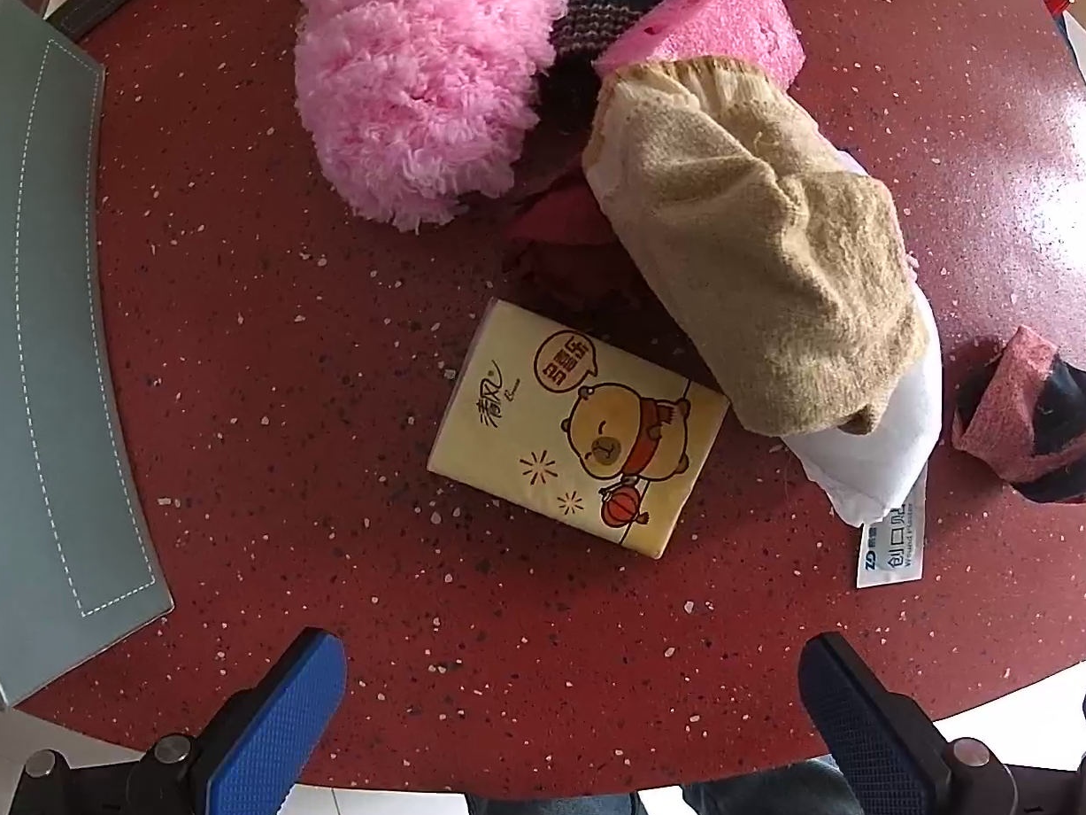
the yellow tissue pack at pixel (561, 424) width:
52 mm.
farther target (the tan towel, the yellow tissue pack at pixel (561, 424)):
The yellow tissue pack.
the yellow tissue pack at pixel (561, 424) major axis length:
75 mm.
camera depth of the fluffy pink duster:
109 mm.
